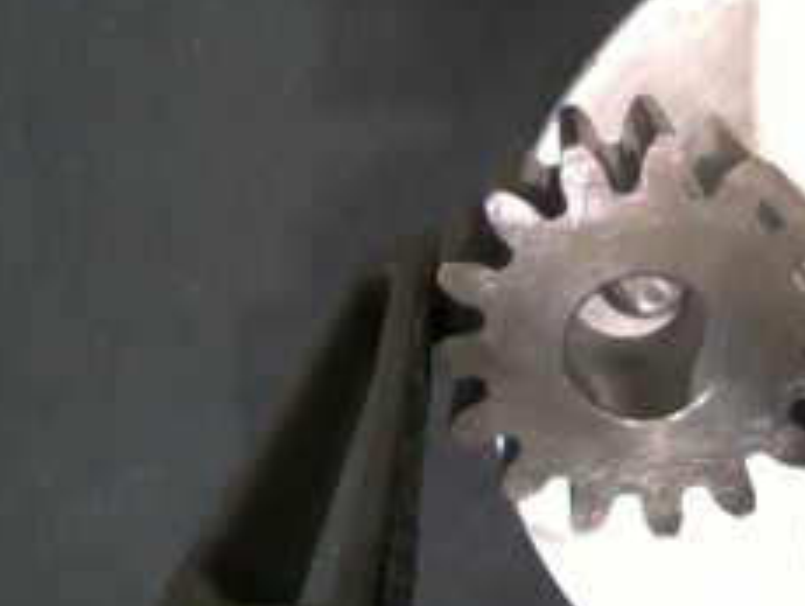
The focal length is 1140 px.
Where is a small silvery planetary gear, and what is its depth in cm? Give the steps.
Position in the image: (617, 218)
Endpoints: (502, 485), (783, 178)
Size in pixels = √((783 - 502)² + (485 - 178)²) = 416 px
True size ≈ 4.2 cm
Distance from the camera = focal length · true size / size in pixels = 1140 · 4.2 / 416 = 11.5 cm
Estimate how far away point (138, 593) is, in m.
0.178
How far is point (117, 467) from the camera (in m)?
0.172
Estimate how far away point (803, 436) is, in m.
0.113
